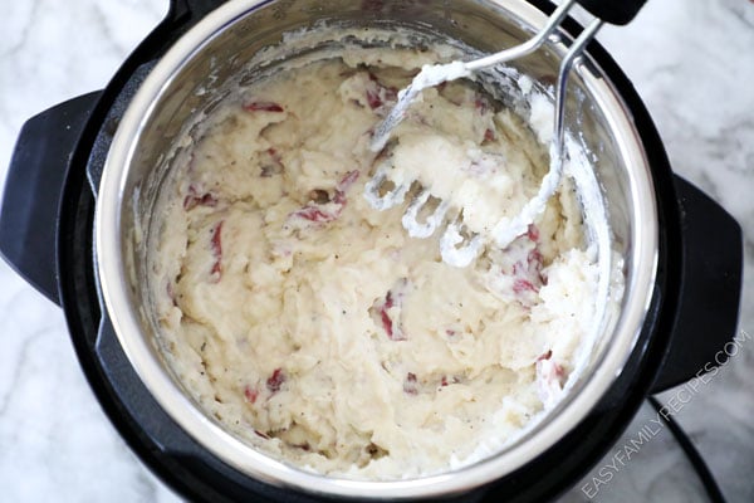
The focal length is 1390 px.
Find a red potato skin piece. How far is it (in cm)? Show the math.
Pixel: (337, 200)
Endpoints: (304, 219), (358, 175)
Apparent size = √((358 - 304)² + (219 - 175)²) = 70 px
Physical size ≈ 3.2 cm
Depth = focal length · physical size / apparent size = 1390 · 3.2 / 70 = 63.5 cm
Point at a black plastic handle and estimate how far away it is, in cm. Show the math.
Pixel: (703, 288)
Endpoints: (695, 376), (713, 200)
Apparent size = √((713 - 695)² + (376 - 200)²) = 177 px
Physical size ≈ 7.8 cm
Depth = focal length · physical size / apparent size = 1390 · 7.8 / 177 = 61.3 cm
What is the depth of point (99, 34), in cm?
72.1
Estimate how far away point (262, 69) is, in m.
0.642
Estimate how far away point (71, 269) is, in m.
0.585
